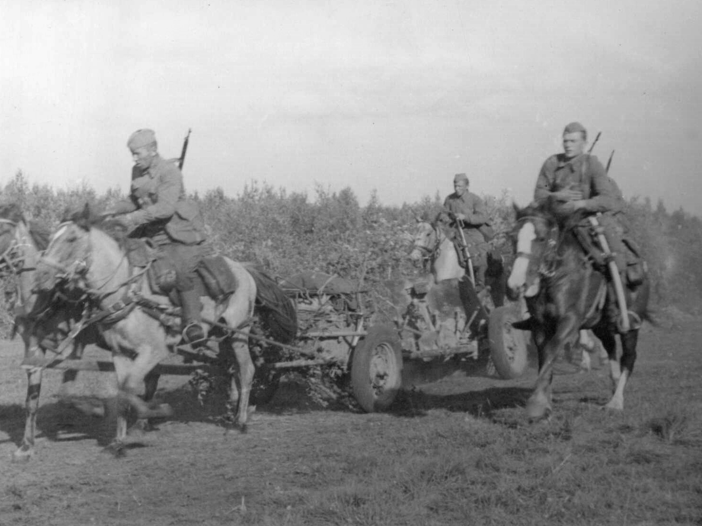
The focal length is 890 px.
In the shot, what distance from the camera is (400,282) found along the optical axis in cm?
1218

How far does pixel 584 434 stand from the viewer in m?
7.46

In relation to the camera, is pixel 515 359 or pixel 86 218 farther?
pixel 515 359

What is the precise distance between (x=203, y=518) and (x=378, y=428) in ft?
10.5

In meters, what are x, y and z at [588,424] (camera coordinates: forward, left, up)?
(7.83, -2.08, -1.42)

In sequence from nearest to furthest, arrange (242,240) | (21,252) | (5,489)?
1. (5,489)
2. (21,252)
3. (242,240)

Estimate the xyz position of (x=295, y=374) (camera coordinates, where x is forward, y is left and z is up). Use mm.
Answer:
(10607, 663, -1328)

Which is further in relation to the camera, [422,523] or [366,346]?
[366,346]

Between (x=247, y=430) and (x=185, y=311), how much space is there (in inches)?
58.2

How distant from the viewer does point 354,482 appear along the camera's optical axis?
6.42 meters

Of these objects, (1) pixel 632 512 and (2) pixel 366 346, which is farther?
(2) pixel 366 346

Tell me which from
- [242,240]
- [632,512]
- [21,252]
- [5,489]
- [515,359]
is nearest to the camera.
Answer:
[632,512]

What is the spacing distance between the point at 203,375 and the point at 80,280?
8.76 ft

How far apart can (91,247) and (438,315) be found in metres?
5.17

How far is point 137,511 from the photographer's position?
19.9 ft

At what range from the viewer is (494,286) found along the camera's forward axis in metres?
13.7

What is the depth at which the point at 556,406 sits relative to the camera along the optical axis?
9.05 metres

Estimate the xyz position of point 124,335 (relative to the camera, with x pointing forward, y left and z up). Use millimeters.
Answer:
(8182, 2081, -664)

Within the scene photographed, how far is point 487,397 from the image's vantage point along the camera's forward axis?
34.3 feet

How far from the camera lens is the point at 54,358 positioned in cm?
811

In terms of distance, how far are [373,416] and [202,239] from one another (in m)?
2.65

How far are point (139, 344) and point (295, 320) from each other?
79.5 inches

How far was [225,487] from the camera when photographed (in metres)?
6.65
